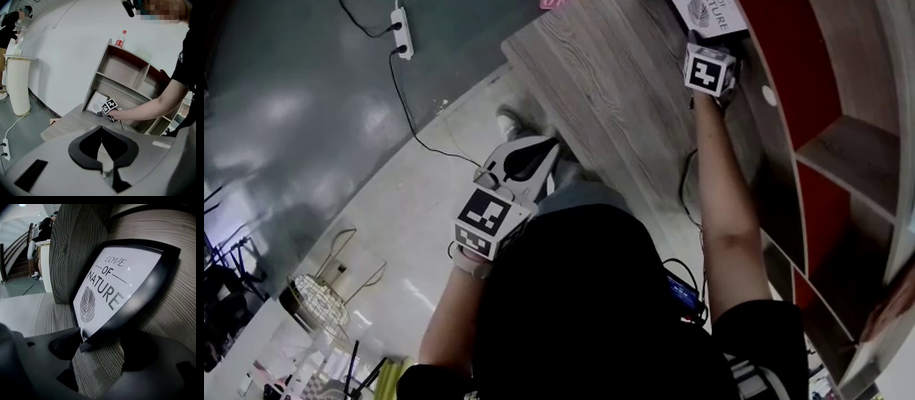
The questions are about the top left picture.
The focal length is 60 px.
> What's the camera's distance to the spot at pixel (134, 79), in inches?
about 17.5 inches
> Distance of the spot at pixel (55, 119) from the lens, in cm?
about 67.3 centimetres
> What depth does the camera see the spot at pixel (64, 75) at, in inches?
about 22.9 inches
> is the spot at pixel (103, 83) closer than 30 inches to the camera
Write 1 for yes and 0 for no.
1
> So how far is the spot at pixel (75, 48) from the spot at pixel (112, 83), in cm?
about 53.6 centimetres
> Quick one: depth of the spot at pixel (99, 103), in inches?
about 20.5 inches
